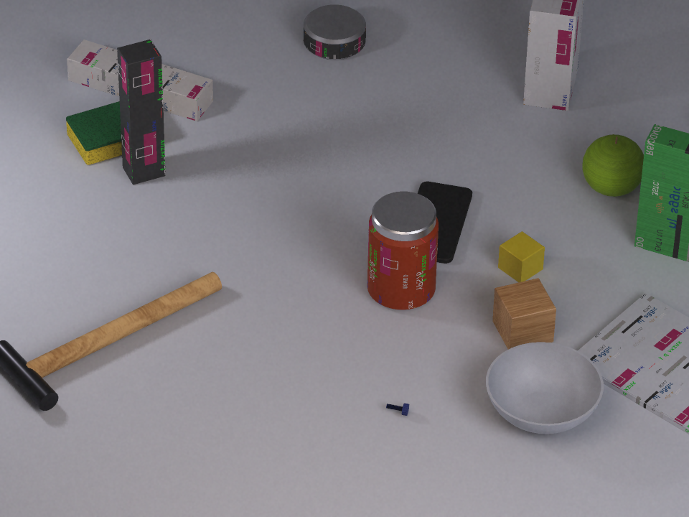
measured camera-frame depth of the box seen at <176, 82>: 4.0 m
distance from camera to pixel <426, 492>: 3.5 m
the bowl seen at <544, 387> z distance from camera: 3.6 m
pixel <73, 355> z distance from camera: 3.7 m
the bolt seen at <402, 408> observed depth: 3.6 m
